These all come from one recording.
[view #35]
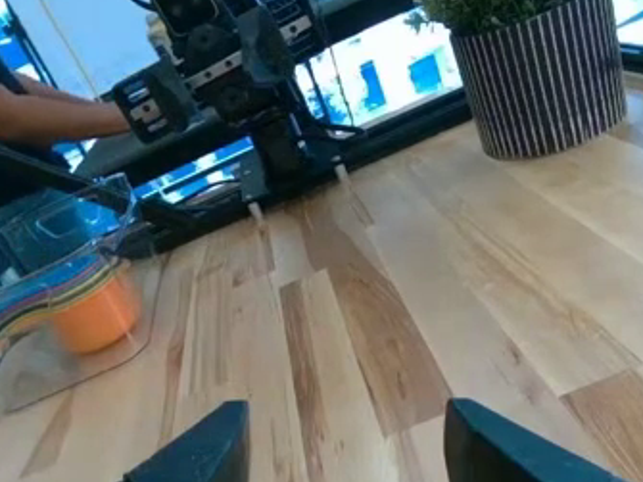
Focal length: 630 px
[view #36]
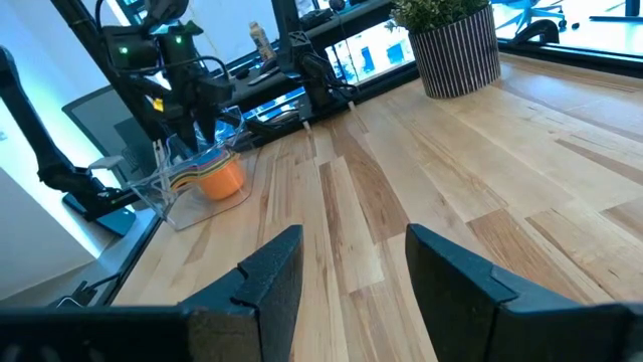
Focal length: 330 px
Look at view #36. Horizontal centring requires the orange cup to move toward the right.
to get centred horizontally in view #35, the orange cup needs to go right.
